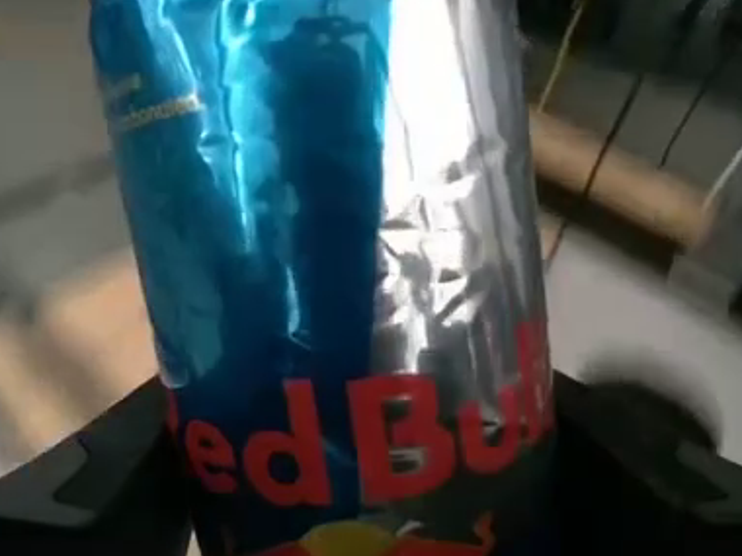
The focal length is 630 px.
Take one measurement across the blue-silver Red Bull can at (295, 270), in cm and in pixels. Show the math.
Actual size ≈ 4.5 cm
Edges: (143, 286), (537, 245)
Size in the image = sqrt((537 - 143)^2 + (286 - 245)^2) = 396 px
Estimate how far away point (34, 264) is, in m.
1.697
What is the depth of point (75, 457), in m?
0.069
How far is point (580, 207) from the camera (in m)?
0.604
